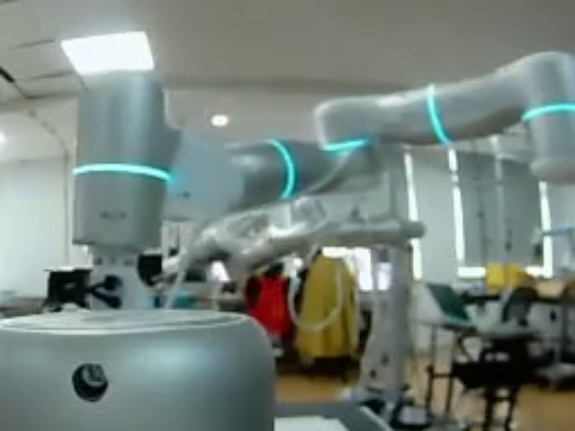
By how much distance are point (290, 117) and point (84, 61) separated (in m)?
2.193

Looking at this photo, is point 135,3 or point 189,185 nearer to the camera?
point 189,185

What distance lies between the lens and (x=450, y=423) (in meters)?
2.029

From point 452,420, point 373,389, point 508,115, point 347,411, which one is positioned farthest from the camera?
point 373,389

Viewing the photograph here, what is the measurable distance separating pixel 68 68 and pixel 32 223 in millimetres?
1959

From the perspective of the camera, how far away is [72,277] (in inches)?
16.75

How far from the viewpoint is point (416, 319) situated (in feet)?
8.744

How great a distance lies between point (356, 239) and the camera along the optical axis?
2116 millimetres

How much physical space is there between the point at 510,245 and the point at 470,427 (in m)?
2.643

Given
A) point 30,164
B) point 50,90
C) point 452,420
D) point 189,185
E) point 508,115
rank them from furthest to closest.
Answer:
point 30,164 > point 50,90 > point 452,420 > point 508,115 > point 189,185

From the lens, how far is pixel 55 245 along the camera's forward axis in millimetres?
4501

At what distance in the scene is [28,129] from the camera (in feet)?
13.611

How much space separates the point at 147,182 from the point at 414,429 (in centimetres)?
190.7

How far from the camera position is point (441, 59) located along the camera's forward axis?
370.6cm

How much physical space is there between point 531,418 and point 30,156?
5264mm

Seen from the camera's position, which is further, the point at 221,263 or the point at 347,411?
the point at 221,263

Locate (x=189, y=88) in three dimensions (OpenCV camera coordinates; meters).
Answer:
(-0.793, -1.113, 3.989)

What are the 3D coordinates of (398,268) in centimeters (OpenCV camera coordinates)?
(57.8, 24.9, 239.8)

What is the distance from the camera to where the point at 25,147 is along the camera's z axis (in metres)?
4.537

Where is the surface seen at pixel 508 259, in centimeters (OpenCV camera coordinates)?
(236.0, 35.2, 461.5)

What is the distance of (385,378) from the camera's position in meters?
2.315

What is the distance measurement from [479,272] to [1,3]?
4.899 metres

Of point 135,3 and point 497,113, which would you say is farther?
point 135,3
